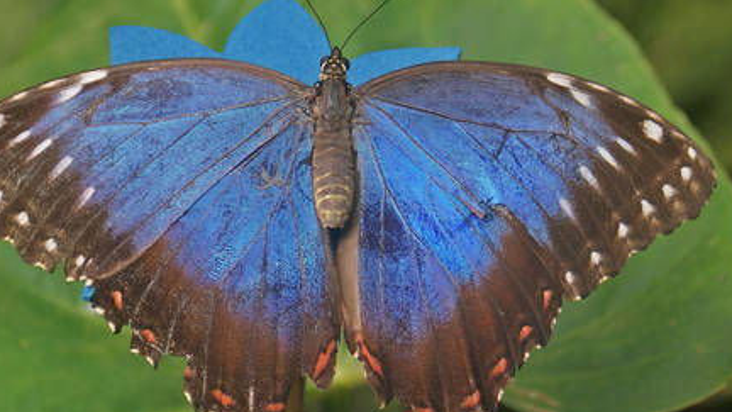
From where the picture was taken, the blue paper shape at pixel (271, 44) is about 235 millimetres away.
From the viewpoint of this photo, pixel (522, 141) is 222 millimetres away.
The camera is separated from pixel (14, 365) by 251 millimetres.
